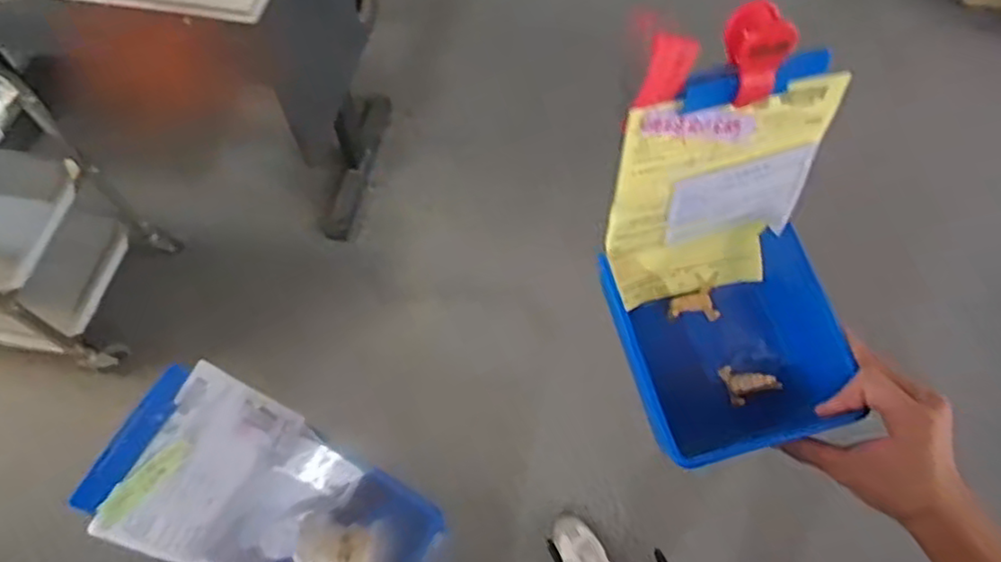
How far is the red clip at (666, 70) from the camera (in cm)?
37.4
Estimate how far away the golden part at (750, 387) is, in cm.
51.6
